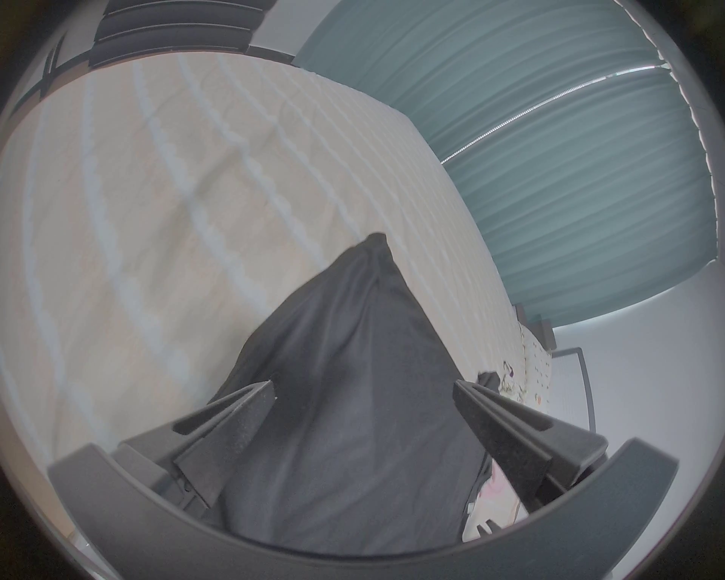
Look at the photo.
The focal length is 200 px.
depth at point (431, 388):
25 cm.
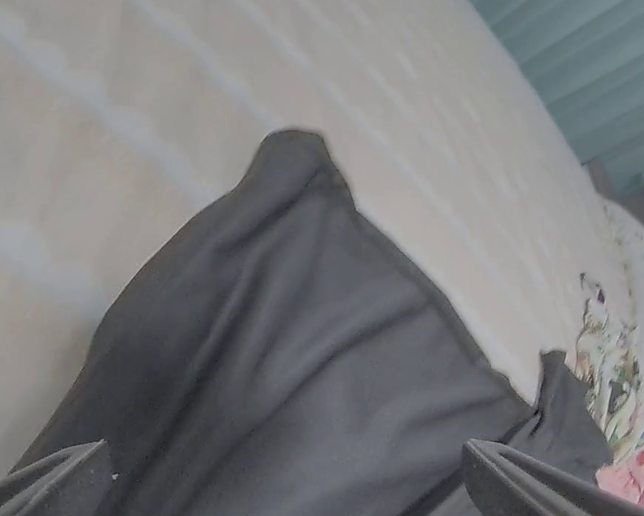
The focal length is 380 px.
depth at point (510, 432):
30 cm.
